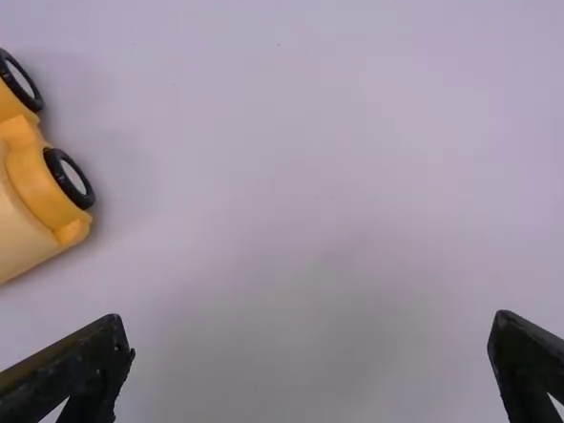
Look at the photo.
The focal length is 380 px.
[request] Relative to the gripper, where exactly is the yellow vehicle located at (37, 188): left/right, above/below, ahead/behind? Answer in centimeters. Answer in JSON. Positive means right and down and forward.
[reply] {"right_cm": -9.4, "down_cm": -2.0, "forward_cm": 4.7}
